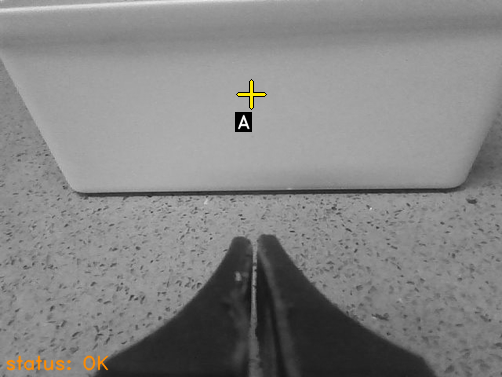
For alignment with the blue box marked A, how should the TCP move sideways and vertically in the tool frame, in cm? Right 0.1 cm, up 4.3 cm
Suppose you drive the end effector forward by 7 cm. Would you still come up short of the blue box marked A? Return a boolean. True
